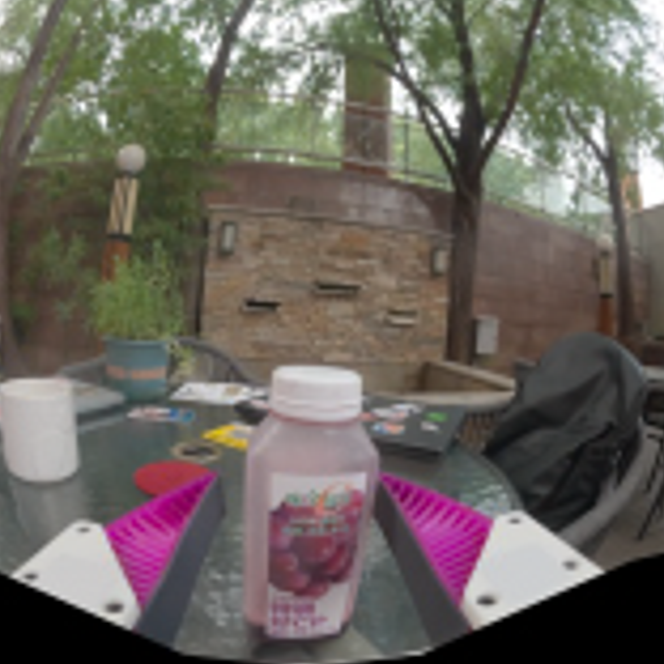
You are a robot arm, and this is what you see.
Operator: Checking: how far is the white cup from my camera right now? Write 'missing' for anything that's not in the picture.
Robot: 26 cm
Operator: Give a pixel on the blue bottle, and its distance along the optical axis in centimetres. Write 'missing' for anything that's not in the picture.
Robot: missing
